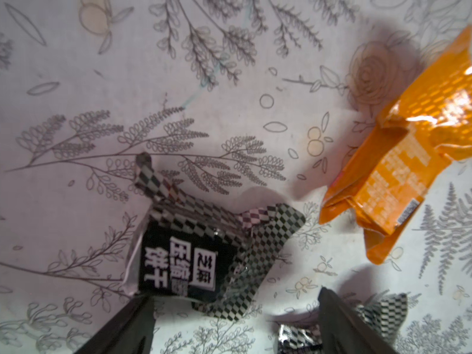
finger alignment to the orange cookie at (417, 153) (inches; positive means right and up) = (3, 2)
the orange cookie at (417, 153) depth from viewpoint (inches) = 3
sensor-to-checkered cookie at (196, 257) distance (inches) = 3
Hand cam up/down from the gripper axis for the checkered cookie at (196, 257) = up
left or right from the fingertips to the checkered cookie at (196, 257) = left
